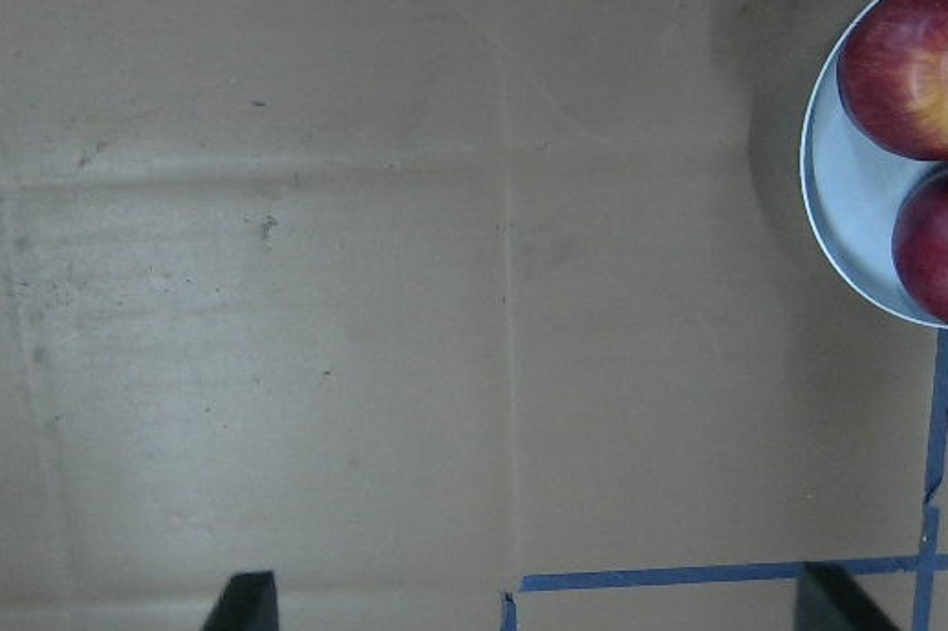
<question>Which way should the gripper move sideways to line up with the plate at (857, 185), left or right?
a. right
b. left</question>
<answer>a</answer>
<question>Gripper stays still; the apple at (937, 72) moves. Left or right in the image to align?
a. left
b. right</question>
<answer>a</answer>
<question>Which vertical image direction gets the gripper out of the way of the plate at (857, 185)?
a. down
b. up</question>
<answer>a</answer>
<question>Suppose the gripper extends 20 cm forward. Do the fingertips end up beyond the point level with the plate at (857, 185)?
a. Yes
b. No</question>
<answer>b</answer>
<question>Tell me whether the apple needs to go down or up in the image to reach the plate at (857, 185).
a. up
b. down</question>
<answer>b</answer>
